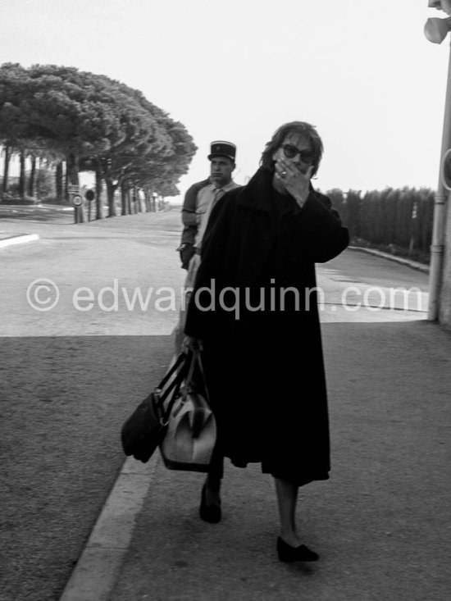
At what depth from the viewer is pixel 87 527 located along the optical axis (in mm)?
3564

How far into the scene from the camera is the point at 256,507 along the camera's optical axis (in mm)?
3855

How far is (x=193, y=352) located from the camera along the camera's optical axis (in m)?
3.47

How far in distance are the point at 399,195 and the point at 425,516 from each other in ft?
80.9

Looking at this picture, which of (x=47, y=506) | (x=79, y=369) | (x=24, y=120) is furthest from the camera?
(x=24, y=120)

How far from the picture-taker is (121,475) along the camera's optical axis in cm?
423

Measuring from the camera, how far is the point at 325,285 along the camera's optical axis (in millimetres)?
15031

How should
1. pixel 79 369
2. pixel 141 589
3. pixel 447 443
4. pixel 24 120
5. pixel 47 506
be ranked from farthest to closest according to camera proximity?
pixel 24 120, pixel 79 369, pixel 447 443, pixel 47 506, pixel 141 589

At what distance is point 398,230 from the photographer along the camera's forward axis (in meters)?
27.8

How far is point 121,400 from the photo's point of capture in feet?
19.4

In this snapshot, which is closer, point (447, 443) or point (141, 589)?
point (141, 589)

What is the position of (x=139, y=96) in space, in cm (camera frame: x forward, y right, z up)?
(7206, -709, 1690)

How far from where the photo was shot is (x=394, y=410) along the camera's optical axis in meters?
5.88

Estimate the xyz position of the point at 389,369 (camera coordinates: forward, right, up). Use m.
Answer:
(7.37, 1.38, -0.58)

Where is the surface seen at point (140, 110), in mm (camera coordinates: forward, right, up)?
(61500, -5994, 13436)

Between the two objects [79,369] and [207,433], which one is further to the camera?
[79,369]

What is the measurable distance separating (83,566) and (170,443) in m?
0.54

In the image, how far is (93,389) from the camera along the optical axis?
6.24 m

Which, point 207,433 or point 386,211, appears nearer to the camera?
point 207,433

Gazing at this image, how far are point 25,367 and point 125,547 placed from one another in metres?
3.76

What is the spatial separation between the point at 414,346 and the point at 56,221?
39.0 m

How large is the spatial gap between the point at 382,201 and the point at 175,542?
26.8 m

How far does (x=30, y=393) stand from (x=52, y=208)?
63.6m
